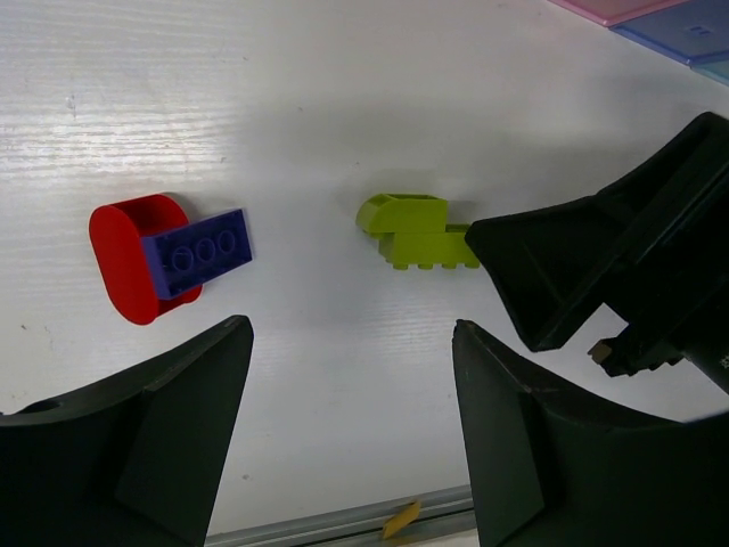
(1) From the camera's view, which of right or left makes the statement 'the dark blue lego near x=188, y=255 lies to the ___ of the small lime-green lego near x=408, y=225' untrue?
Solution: right
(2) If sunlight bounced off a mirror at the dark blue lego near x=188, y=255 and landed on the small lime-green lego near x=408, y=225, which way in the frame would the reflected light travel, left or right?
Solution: right
